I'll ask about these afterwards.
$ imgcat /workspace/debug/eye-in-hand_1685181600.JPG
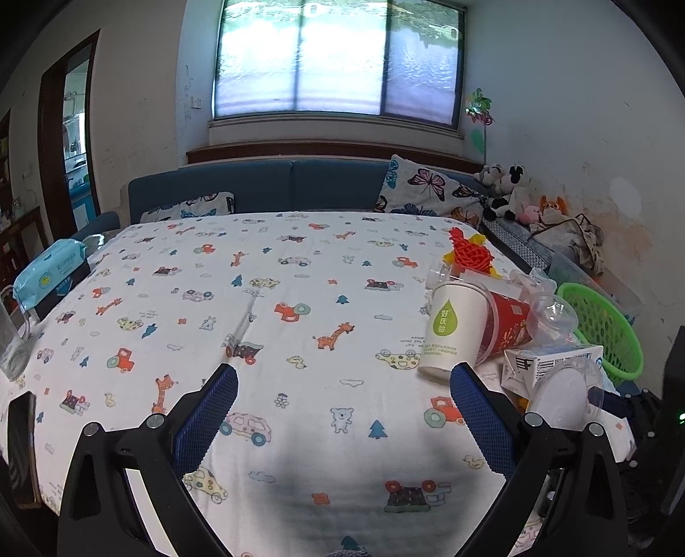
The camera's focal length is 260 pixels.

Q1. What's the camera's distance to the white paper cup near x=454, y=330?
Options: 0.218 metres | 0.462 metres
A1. 0.218 metres

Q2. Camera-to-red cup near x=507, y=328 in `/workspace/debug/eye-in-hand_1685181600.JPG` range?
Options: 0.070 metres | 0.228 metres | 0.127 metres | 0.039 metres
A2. 0.228 metres

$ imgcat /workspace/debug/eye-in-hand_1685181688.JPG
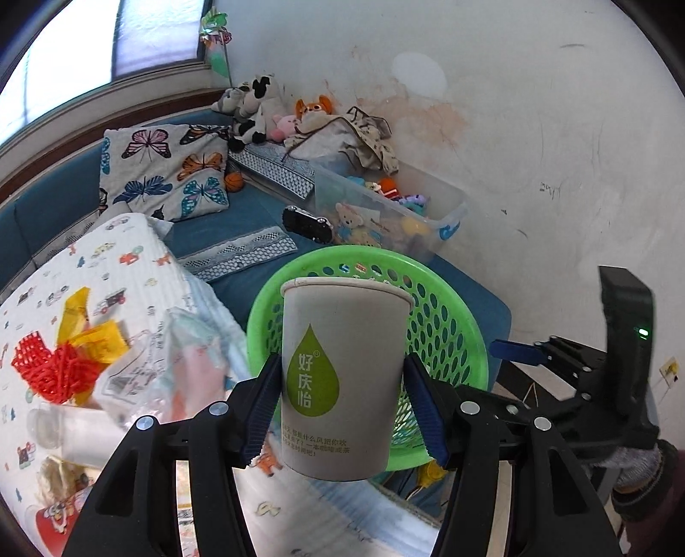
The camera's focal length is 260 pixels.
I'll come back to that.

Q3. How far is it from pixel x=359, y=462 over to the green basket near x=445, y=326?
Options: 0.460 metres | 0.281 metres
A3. 0.281 metres

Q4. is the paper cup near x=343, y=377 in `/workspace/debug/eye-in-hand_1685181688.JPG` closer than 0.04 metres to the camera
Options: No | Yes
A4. No

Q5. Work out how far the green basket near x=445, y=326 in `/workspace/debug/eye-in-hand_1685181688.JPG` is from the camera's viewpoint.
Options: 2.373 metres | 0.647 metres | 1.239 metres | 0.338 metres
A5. 0.338 metres

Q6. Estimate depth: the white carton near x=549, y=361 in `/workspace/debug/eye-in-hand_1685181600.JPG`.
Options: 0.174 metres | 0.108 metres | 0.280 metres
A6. 0.174 metres

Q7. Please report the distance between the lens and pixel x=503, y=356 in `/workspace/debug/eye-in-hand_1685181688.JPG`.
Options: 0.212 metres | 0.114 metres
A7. 0.212 metres

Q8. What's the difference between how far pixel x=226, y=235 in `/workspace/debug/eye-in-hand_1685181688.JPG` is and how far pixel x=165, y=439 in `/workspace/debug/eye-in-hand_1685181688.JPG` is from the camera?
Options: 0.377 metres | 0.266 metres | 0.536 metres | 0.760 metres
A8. 0.760 metres

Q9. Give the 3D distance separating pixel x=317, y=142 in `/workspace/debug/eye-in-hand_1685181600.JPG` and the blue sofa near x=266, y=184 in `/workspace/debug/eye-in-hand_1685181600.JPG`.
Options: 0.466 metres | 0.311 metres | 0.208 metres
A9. 0.466 metres

